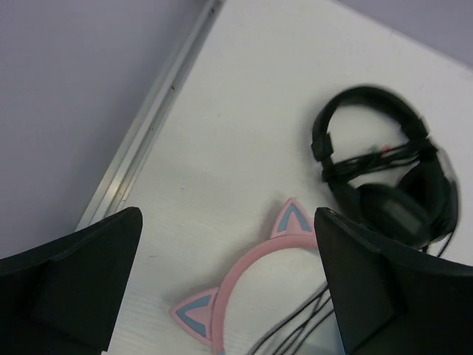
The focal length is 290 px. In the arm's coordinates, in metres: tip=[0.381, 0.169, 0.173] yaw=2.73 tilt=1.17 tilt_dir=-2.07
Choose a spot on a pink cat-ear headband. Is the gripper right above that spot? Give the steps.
Pink cat-ear headband: at (199, 314)
Where the gripper would land: (201, 240)
Error right in the image ≈ 0.001 m
Error up in the image ≈ -0.076 m
Image right, in the arm's axes = (cos(yaw), sin(yaw)) = (cos(2.73), sin(2.73)) = (-0.916, 0.400)
Image up, in the arm's axes = (-sin(yaw), cos(yaw)) = (-0.400, -0.916)
Move = error right × image right + error up × image up = 0.001 × (-0.916, 0.400) + (-0.076) × (-0.400, -0.916) = (0.029, 0.070) m
New position = tip + move = (0.381, 0.169) + (0.029, 0.070) = (0.410, 0.239) m
Distance to move = √(0.029² + 0.070²) = 0.076 m
Lined up (within 0.02 m)? 0.076 ≥ 0.02, so no
